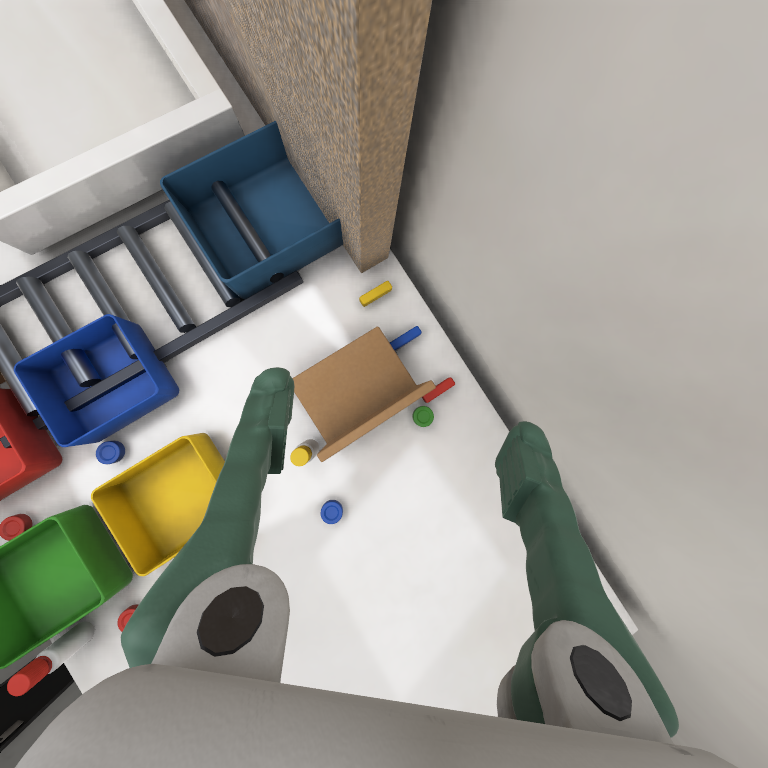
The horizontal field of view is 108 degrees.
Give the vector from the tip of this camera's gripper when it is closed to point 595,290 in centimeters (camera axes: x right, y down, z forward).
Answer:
(14.5, -8.5, 6.6)

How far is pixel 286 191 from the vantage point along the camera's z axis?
0.418 metres

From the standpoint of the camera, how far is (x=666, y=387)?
19.4 centimetres

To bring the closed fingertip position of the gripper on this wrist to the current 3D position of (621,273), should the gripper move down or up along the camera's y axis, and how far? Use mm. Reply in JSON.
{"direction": "up", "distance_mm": 88}

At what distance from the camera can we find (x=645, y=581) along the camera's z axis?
361mm

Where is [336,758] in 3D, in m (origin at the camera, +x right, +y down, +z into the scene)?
(-0.005, 0.038, 0.028)

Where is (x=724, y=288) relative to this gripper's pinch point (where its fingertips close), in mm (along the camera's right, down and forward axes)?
(164, -66, 6)

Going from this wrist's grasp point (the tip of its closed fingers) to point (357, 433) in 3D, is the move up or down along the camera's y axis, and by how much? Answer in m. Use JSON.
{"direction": "down", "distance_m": 0.032}

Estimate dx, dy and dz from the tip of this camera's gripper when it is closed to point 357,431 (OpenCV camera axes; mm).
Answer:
(-34, 30, 145)

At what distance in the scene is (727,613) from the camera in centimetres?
26.5

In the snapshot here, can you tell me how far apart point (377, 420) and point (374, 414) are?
0.036 meters

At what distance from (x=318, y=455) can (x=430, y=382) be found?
13.5 centimetres

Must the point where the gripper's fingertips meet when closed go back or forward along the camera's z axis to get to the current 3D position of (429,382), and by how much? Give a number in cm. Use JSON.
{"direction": "forward", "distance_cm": 15.4}

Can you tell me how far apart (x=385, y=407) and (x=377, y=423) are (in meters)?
0.038

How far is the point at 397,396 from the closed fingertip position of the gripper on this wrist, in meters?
0.231

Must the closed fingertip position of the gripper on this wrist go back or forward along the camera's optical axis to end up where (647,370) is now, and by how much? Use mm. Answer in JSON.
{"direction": "forward", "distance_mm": 65}

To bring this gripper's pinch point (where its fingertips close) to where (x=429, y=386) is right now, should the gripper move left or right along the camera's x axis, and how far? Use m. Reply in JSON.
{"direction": "right", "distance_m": 0.040}

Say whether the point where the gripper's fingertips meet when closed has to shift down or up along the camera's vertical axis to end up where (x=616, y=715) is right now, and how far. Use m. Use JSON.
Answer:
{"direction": "down", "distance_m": 0.036}

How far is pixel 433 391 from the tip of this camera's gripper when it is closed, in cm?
27.4

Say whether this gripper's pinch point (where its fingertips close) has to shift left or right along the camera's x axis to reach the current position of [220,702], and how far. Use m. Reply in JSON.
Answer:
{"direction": "left", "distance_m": 0.025}
